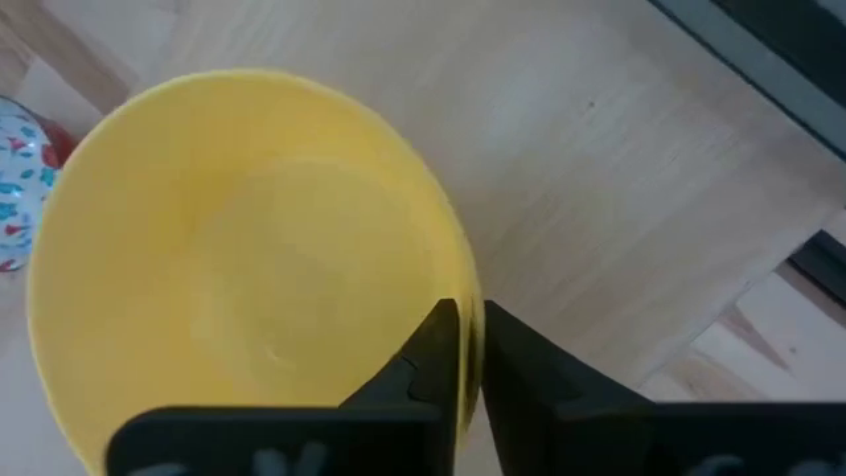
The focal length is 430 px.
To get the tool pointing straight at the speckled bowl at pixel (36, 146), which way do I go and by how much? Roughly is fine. 12 inches to the left and 0 inches up to line up with the speckled bowl at pixel (36, 146).
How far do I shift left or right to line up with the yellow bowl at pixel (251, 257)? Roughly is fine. Looks like 3 inches to the left.
